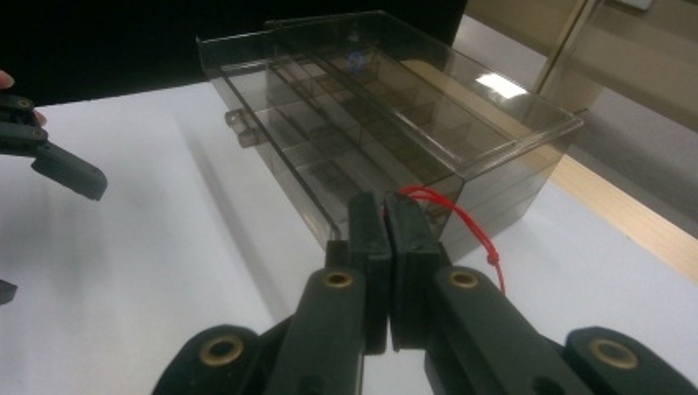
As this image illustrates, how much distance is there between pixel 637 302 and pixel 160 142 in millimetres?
430

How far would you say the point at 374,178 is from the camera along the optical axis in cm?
24.9

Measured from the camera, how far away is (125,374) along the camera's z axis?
0.20 m

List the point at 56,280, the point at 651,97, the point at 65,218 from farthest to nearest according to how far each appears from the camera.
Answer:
the point at 651,97 > the point at 65,218 > the point at 56,280

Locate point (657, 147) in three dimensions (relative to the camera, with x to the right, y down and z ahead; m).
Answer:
(1.452, -0.234, 1.666)

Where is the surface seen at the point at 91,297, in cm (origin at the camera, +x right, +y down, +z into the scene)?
(-16.8, 6.5, 23.2)

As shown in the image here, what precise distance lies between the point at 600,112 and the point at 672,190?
0.57 meters

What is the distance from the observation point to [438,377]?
70 millimetres

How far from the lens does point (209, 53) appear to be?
284mm

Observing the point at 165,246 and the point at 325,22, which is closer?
the point at 165,246

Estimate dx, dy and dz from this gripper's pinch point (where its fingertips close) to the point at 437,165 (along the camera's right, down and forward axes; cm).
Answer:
(4.2, -2.5, 9.3)

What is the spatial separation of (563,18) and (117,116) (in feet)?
5.18

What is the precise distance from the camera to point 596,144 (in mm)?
1631

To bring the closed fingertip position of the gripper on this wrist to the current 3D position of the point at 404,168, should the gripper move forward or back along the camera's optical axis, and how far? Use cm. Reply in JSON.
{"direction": "forward", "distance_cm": 11.0}

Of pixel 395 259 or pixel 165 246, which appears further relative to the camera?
pixel 165 246

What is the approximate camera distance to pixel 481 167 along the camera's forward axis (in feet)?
0.64

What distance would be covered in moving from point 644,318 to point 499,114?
185 millimetres

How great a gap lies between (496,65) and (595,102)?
2.046 feet

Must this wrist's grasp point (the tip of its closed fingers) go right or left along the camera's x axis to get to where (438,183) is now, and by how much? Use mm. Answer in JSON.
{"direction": "right", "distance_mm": 40}

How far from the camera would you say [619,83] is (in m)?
1.30

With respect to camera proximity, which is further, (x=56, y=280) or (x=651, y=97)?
(x=651, y=97)

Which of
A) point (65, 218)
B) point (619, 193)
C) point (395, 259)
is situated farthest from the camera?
point (619, 193)

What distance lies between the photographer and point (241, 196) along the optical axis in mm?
306

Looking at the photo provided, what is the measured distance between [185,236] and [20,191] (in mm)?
144

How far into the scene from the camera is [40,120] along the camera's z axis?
0.24 metres

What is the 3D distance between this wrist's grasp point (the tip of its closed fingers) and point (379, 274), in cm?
3.8

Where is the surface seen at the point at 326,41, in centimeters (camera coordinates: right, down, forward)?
(-2.0, -14.7, 33.8)
